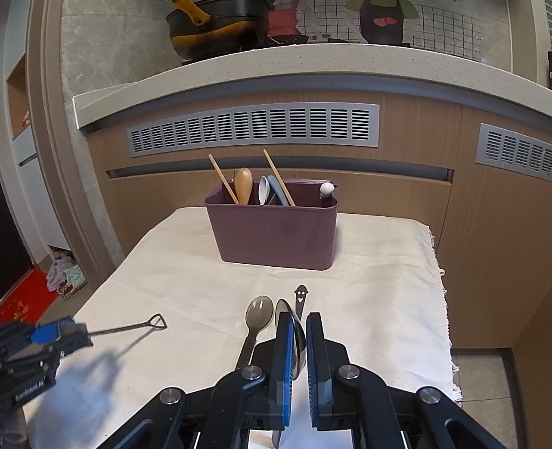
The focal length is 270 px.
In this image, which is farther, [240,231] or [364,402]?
[240,231]

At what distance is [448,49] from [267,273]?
101.2 cm

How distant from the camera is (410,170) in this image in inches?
17.60

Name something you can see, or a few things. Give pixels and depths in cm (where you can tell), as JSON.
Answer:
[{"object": "wooden spoon", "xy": [243, 182], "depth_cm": 40.8}, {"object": "black handle", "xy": [247, 348]}, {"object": "dark-handled metal spoon", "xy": [299, 338]}]

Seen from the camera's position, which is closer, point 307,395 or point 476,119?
point 307,395

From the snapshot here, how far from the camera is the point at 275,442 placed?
0.573 feet

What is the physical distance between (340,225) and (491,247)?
35.6cm

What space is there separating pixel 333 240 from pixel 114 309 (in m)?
0.35

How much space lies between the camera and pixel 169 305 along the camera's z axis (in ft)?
1.14

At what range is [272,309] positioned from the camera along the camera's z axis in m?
0.32

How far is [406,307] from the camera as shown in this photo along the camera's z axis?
0.29 m

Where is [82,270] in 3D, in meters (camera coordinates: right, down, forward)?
(-0.708, 0.143, 0.768)

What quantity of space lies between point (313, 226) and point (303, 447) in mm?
261

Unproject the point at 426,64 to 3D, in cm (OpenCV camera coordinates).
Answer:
(23.2, -26.7, 32.2)

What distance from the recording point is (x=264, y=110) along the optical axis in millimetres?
475

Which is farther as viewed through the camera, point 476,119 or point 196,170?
point 196,170

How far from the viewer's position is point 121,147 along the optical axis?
2.031ft

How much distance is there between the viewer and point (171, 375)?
0.25 metres
